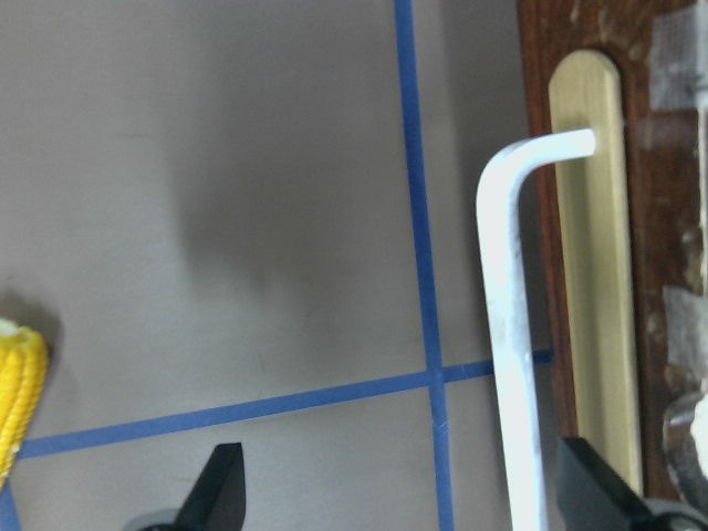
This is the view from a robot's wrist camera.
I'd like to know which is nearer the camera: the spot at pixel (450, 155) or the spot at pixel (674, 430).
spot at pixel (674, 430)
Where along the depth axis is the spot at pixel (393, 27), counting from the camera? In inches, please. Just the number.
10.7
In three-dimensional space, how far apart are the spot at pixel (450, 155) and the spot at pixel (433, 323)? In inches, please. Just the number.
3.9
